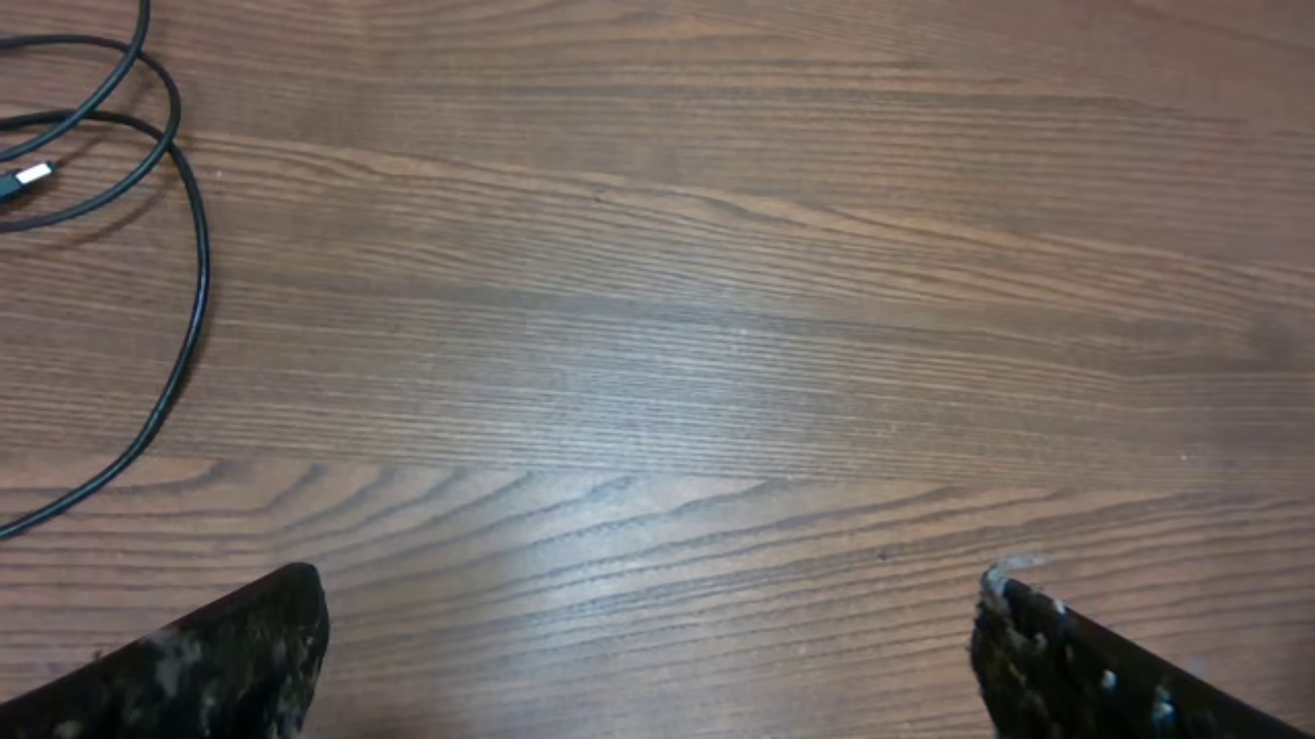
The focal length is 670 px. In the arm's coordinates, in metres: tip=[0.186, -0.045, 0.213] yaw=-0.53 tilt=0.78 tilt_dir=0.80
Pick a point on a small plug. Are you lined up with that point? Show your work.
Small plug: pixel (33, 177)
Where the gripper would land, going straight down: (542, 582)
Gap right in the image ≈ -0.232 m
Gap up in the image ≈ 0.168 m
Image right, in the arm's axes = (cos(yaw), sin(yaw)) = (cos(-0.53), sin(-0.53)) = (0.863, -0.506)
Image up, in the arm's axes = (-sin(yaw), cos(yaw)) = (0.506, 0.863)
Move = gap right × image right + gap up × image up = -0.232 × (0.863, -0.506) + 0.168 × (0.506, 0.863) = (-0.115, 0.262) m
Goal = tip + move = (0.186, -0.045) + (-0.115, 0.262) = (0.071, 0.217) m
Distance to move = √((-0.115)² + 0.262²) = 0.286 m
Lined up (within 0.02 m)? 0.286 ≥ 0.02, so no
